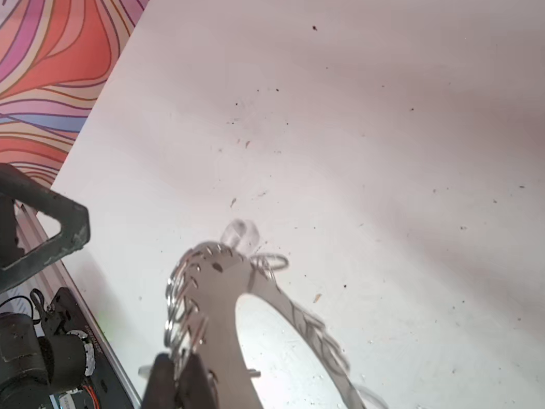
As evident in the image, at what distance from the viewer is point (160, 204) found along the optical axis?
0.430 meters

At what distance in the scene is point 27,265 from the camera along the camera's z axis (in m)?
0.144

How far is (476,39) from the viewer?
33.5cm

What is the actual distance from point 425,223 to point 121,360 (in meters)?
0.352

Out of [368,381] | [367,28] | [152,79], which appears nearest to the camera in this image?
[368,381]

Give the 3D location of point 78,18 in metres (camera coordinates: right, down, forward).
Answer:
(-0.308, -0.283, 0.483)

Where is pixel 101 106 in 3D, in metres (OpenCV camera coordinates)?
(-0.281, -0.151, 0.517)

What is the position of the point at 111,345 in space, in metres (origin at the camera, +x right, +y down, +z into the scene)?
(-0.203, 0.170, 0.418)

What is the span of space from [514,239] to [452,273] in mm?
44

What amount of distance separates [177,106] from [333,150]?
0.708ft

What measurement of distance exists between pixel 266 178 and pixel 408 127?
0.433 feet

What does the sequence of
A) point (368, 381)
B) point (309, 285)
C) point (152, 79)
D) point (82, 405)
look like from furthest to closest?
point (152, 79) → point (82, 405) → point (309, 285) → point (368, 381)

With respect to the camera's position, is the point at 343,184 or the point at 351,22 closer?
the point at 343,184

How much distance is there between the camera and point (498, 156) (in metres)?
0.316

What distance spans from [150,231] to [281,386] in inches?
8.60

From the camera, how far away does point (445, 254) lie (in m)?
0.317

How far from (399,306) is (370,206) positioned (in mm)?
78

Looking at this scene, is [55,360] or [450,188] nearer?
[450,188]

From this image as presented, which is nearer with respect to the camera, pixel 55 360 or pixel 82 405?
pixel 55 360

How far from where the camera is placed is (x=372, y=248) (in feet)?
1.097

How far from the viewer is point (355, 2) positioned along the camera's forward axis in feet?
1.250

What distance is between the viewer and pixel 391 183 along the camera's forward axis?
33.9 centimetres

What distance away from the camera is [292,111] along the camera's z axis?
385 millimetres
